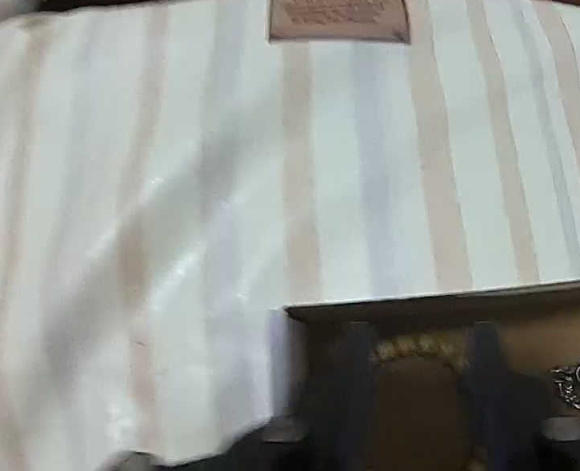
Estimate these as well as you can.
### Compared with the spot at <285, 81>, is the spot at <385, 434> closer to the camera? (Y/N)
Y

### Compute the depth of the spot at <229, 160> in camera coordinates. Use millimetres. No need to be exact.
228

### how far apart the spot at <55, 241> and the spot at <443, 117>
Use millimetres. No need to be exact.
203

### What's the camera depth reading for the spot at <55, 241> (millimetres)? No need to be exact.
227

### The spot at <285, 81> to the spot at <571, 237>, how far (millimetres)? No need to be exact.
162

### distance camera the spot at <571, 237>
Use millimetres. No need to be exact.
209

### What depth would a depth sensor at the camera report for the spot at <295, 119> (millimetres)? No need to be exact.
231

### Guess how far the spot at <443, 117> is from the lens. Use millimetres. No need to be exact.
227

